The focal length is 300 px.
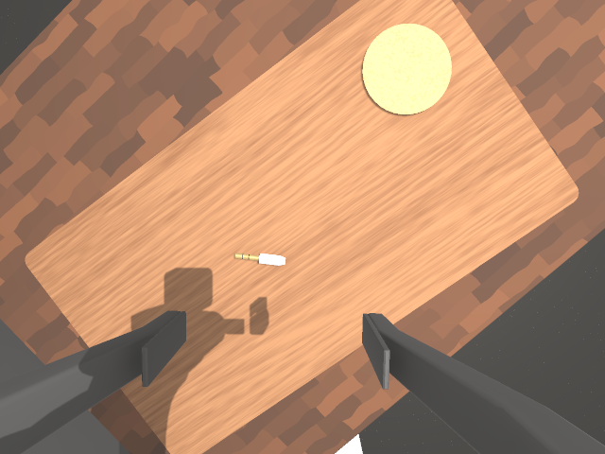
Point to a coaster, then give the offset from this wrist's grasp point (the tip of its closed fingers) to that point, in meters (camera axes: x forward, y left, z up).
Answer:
(406, 69), offset (0.217, -0.131, 0.221)

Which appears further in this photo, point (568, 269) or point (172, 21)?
point (568, 269)

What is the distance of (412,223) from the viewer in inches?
14.19

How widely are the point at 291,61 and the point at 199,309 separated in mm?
317

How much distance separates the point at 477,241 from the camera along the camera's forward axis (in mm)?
360

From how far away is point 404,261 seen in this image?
0.364 metres

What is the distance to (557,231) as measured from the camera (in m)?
0.358

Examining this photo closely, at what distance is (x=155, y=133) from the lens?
1.190 ft

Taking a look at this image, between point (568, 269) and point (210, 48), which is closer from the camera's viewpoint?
point (210, 48)

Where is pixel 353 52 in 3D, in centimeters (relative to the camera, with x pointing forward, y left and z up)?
(34.9, -5.8, 20.1)

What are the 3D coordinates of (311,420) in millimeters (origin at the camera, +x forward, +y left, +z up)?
(381, -11, -243)

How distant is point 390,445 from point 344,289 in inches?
53.47

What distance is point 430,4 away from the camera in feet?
1.128

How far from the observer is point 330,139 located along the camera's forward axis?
35.7 centimetres

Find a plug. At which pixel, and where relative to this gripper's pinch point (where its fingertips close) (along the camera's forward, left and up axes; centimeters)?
(263,258), offset (22.8, 3.4, 0.5)

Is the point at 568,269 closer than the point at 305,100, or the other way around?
the point at 305,100

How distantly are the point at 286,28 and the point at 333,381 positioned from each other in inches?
16.76

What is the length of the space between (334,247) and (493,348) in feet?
4.313

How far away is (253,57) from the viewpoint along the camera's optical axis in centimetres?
35.4
